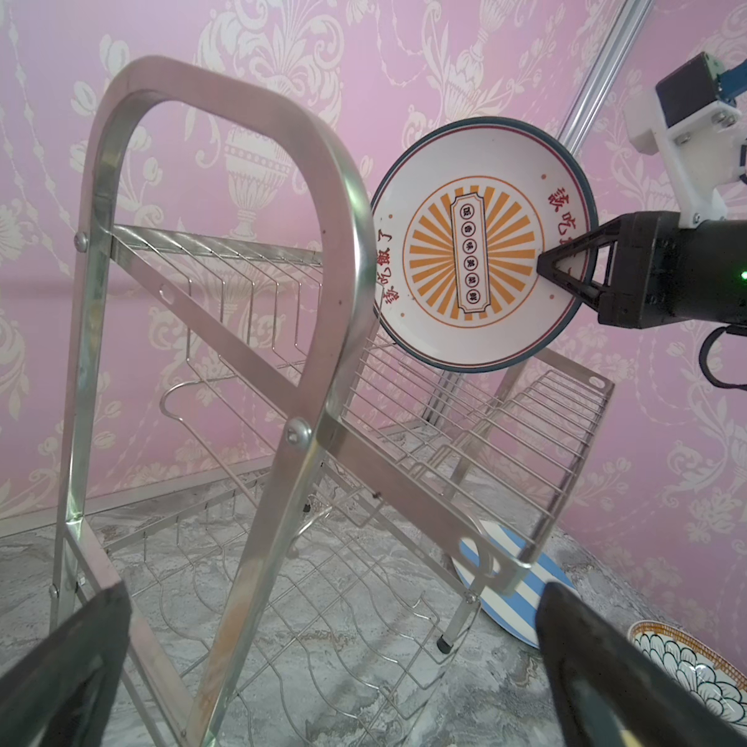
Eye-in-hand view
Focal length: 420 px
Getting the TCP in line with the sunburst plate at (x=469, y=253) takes 4.9 in to the right and 0.1 in up.
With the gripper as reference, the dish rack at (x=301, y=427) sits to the left.
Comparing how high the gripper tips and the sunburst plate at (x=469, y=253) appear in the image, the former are lower.
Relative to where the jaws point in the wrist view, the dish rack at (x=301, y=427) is 0.3 in up.
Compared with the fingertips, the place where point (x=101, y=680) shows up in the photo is lower.
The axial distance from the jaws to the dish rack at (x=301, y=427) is 2.1 in.
